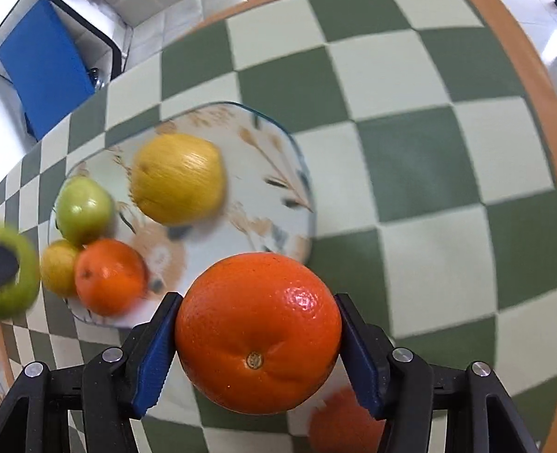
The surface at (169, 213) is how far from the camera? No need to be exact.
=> Its depth is about 166 mm.
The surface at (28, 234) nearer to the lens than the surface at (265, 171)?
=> No
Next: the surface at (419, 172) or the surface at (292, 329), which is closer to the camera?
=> The nearer one is the surface at (292, 329).
